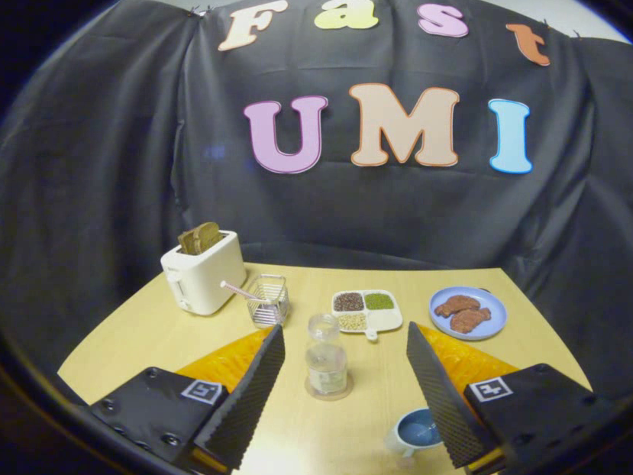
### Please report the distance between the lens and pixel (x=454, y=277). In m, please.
Roughly 0.653 metres

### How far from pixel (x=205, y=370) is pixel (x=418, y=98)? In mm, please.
Roughly 864 millimetres

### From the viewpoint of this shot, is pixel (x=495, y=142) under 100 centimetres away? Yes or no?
Yes

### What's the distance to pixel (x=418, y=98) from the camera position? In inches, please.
Roughly 24.6 inches

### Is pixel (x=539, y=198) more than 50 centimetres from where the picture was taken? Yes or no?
Yes

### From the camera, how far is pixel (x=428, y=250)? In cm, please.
Roughly 81.3 centimetres

